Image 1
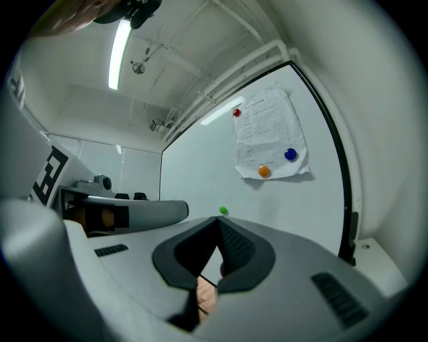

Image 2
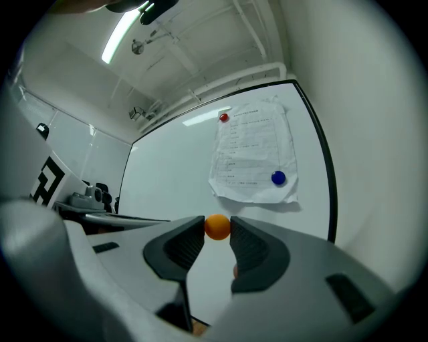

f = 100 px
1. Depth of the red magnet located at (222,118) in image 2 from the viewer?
about 308 millimetres
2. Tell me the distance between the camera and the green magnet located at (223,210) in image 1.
about 339 millimetres
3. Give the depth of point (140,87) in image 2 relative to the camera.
about 1758 millimetres
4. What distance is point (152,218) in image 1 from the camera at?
about 80 millimetres
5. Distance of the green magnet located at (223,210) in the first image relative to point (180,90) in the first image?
about 2830 millimetres
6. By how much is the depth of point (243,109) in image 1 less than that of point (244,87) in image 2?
821 millimetres
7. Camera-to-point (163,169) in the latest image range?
about 390 millimetres
